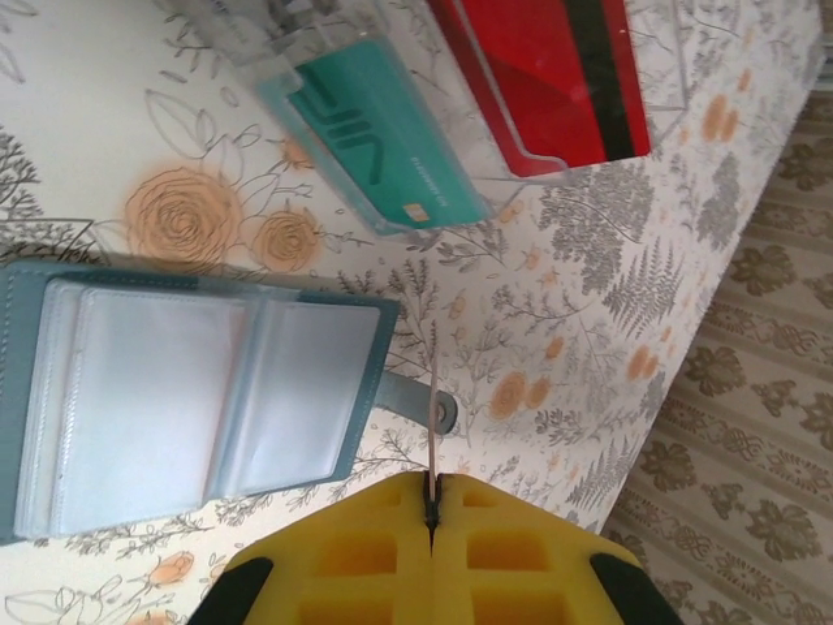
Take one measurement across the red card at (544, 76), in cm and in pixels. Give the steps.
True size ≈ 5.4 cm
Edge pixels: (471, 90), (633, 60)
Size in pixels = sqrt((633 - 471)^2 + (90 - 60)^2) = 165 px
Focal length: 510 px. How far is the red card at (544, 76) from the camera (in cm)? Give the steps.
Depth = focal length * true size / size in pixels = 510 * 5.4 / 165 = 16.7 cm
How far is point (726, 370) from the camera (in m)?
0.642
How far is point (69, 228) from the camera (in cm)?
16.1
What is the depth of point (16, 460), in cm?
16.8
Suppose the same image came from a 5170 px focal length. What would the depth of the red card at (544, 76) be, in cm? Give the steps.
Depth = focal length * true size / size in pixels = 5170 * 5.4 / 165 = 169.2 cm
